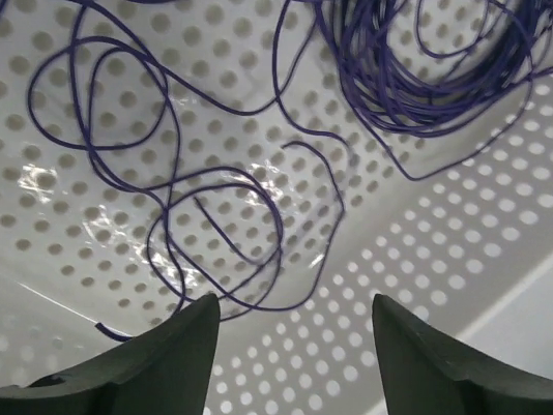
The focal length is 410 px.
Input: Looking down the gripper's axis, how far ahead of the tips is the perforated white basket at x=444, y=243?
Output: 58 millimetres
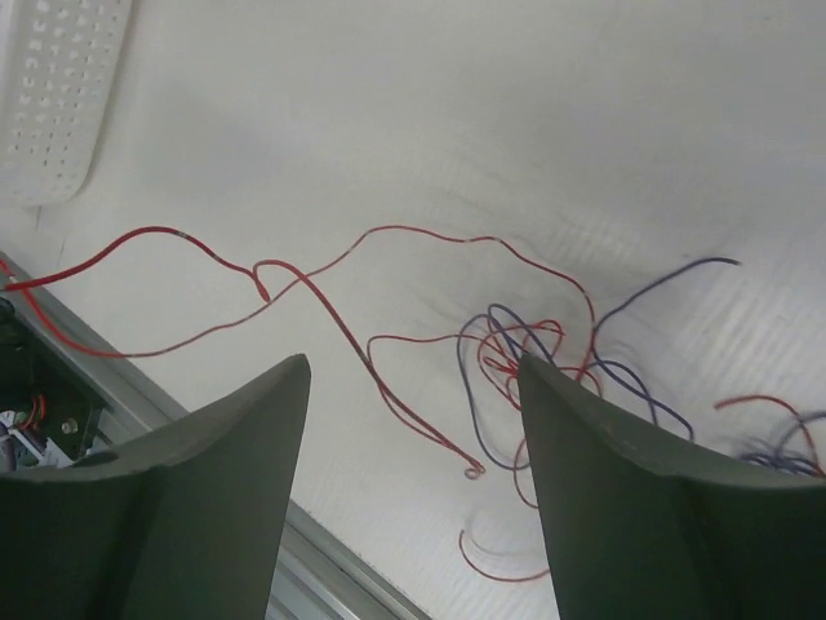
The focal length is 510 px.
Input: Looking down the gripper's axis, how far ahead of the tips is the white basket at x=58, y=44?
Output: 255 millimetres
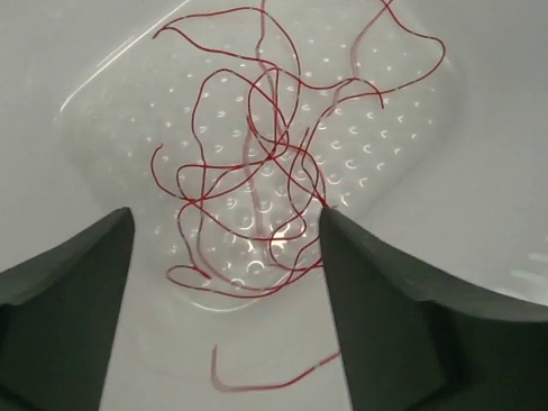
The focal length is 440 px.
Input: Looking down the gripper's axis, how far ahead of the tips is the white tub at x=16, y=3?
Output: 117 millimetres
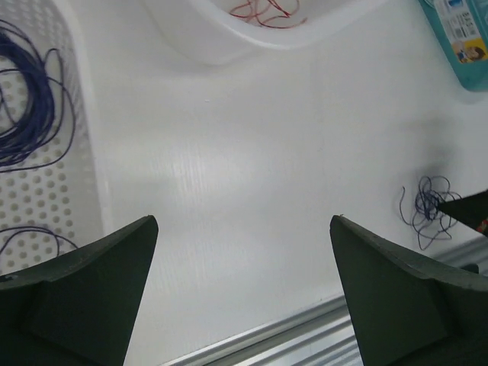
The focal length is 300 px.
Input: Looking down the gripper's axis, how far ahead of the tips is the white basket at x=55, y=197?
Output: 98 millimetres
